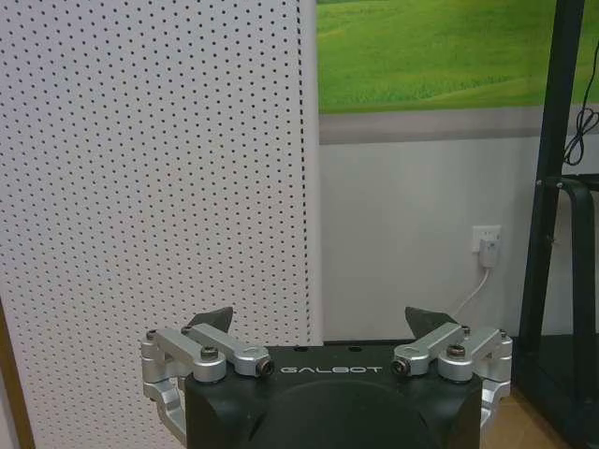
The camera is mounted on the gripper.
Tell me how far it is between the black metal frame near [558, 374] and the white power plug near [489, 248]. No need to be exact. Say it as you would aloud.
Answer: fourteen inches
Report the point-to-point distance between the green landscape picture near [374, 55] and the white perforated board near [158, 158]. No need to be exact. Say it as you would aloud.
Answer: twenty-eight inches
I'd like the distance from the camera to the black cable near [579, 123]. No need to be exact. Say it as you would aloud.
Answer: thirty-six inches
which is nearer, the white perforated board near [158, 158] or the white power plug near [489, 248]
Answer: the white perforated board
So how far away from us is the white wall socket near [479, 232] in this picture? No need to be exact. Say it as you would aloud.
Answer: forty-three inches
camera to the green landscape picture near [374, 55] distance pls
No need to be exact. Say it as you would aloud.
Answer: thirty-nine inches
